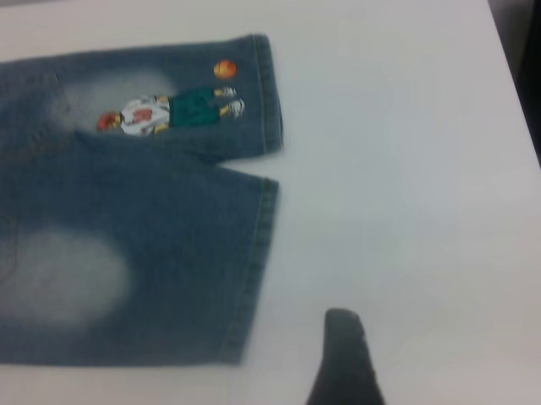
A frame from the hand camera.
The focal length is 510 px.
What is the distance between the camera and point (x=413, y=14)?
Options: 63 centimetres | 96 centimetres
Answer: 63 centimetres
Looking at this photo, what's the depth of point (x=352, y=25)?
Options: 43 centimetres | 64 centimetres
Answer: 64 centimetres
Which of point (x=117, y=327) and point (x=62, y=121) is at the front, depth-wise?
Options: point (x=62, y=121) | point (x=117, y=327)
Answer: point (x=117, y=327)
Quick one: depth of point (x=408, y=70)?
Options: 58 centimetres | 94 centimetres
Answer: 58 centimetres
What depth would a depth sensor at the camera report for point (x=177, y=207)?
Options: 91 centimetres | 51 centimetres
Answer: 51 centimetres
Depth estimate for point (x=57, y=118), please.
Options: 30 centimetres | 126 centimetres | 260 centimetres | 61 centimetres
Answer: 61 centimetres
